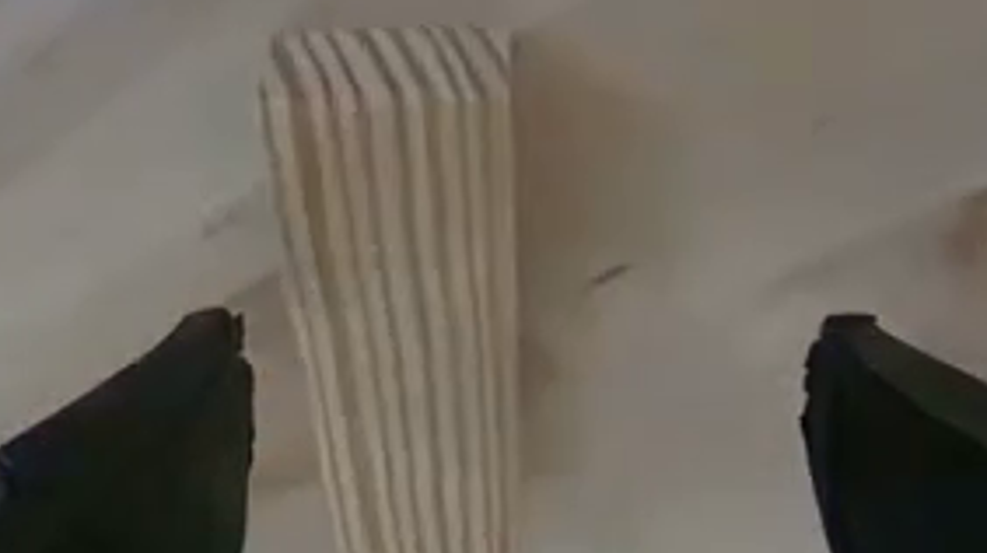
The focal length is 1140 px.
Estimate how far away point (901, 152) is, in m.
0.12
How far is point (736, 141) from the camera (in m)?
0.12
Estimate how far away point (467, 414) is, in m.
0.13
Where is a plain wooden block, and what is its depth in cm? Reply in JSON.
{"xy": [386, 96], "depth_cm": 10.5}
